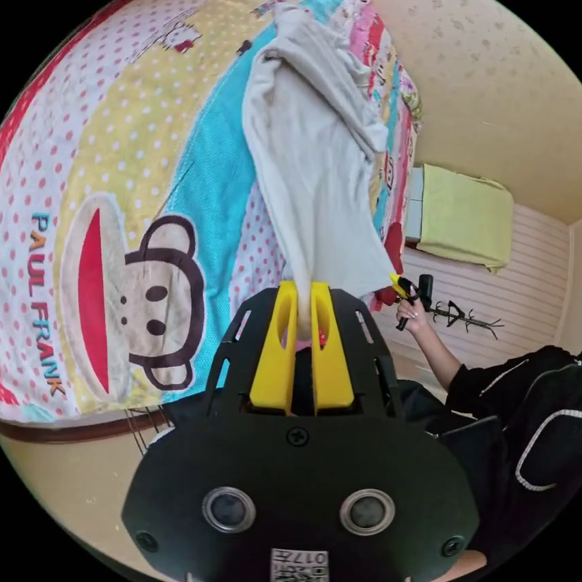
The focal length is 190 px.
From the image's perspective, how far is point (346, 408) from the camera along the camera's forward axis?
0.197ft

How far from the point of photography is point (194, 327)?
0.777 feet

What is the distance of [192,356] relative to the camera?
23.5 centimetres

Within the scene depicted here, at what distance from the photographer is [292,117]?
0.837ft

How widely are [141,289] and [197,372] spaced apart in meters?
0.134

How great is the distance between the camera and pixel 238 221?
257mm

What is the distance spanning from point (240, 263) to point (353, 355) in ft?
0.775

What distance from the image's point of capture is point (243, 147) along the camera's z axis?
0.219 m

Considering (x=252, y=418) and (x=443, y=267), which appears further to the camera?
(x=443, y=267)

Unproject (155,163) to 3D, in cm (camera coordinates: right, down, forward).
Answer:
(-14.7, -13.2, 14.8)

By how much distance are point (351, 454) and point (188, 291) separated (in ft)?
0.779

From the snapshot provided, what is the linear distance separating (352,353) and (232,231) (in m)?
0.233

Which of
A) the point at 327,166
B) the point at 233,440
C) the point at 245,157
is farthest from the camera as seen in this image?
the point at 327,166

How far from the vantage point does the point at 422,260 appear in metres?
2.179

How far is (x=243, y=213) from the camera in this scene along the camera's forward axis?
0.260m

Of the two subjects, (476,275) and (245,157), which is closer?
(245,157)

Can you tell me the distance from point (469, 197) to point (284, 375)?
2.622 m

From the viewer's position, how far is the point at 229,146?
0.205 meters

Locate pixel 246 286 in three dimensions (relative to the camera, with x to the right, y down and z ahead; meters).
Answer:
(-0.068, -0.007, 0.292)

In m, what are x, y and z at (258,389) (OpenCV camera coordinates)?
(-0.013, 0.037, 0.066)

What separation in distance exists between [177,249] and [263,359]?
0.190 m

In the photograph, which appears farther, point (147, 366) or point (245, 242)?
point (245, 242)

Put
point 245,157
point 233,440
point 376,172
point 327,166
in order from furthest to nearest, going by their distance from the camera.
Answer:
point 376,172 > point 327,166 > point 245,157 > point 233,440
